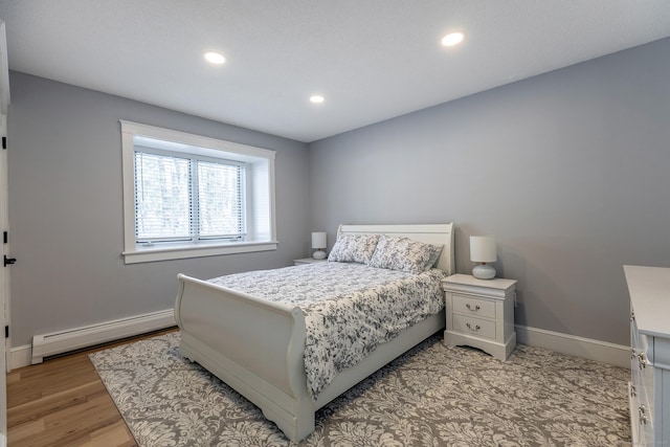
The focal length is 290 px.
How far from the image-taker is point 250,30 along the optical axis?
201 cm

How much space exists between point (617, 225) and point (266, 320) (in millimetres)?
2798

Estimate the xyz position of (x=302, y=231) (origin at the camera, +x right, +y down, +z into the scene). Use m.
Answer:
(-0.54, 0.14, 4.80)

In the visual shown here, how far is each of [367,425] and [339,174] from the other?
3311 millimetres

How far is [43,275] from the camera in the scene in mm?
2605

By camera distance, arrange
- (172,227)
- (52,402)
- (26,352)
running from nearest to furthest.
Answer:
(52,402), (26,352), (172,227)

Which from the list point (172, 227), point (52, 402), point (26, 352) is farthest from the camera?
point (172, 227)

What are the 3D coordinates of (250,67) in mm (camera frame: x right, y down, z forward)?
(-710, -1315, 2473)

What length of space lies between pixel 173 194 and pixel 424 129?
323cm

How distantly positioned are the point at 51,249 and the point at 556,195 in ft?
14.9

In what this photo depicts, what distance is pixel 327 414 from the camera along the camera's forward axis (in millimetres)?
1823

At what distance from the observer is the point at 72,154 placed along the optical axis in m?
2.76

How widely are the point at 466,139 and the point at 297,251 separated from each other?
9.53 feet

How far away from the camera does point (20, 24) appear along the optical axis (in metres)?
1.91

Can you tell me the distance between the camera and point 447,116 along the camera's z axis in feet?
10.7

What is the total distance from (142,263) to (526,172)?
4005 millimetres

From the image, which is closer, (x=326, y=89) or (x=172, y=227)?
(x=326, y=89)

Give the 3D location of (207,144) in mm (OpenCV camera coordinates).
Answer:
(-1581, -976, 3646)

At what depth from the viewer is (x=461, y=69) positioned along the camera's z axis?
2.56m

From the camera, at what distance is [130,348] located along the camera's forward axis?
279cm

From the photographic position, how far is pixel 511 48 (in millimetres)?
2262

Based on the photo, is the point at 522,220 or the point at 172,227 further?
the point at 172,227

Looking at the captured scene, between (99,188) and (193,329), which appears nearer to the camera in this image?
(193,329)
